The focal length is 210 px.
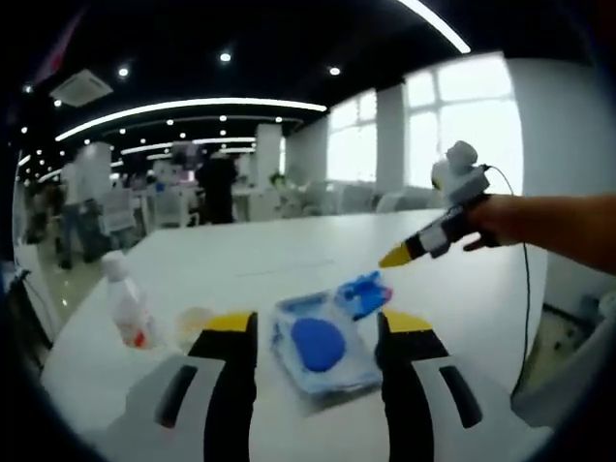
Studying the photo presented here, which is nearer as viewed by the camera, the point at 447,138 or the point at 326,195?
the point at 447,138

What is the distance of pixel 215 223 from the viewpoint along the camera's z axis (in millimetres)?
2584

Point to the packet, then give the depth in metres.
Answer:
(318, 343), 0.276 metres

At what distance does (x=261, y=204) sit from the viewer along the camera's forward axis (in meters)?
3.158

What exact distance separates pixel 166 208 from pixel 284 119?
13.609ft

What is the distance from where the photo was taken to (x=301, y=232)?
91.4cm

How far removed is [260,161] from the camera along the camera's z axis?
216.60 inches

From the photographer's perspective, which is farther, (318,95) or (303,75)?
(318,95)

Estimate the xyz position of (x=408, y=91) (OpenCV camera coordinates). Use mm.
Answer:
(1499, -2111, 2305)

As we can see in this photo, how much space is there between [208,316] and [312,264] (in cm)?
38.0

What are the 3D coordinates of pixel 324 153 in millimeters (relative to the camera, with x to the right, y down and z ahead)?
(406, -1895, 4771)

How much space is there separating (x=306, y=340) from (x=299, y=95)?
188.95 inches

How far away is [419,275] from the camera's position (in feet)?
1.620

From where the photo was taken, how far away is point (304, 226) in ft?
3.415

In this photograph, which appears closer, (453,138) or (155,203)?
(453,138)

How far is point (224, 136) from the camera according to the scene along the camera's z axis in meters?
5.498

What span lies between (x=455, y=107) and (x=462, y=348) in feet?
9.052

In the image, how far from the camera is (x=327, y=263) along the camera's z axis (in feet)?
1.932
